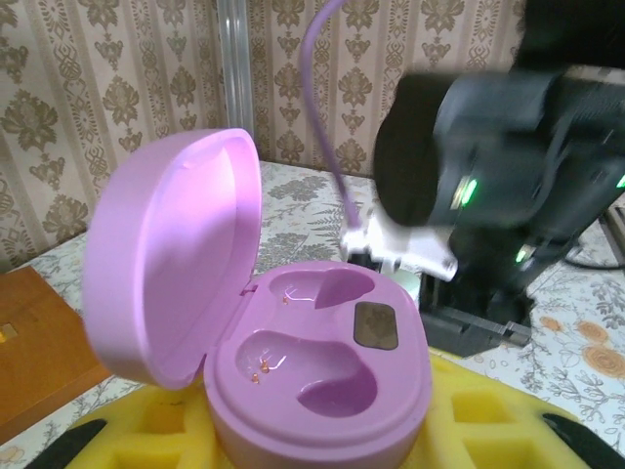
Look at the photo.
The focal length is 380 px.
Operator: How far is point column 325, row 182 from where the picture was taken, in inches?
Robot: 28.6 in
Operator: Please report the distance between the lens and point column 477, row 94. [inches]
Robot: 5.6 in
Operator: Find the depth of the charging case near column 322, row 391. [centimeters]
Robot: 6.3 cm
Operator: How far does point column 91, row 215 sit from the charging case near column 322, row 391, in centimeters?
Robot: 61.5 cm
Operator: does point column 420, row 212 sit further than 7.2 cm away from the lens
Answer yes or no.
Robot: yes
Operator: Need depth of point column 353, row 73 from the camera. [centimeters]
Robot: 72.1 cm
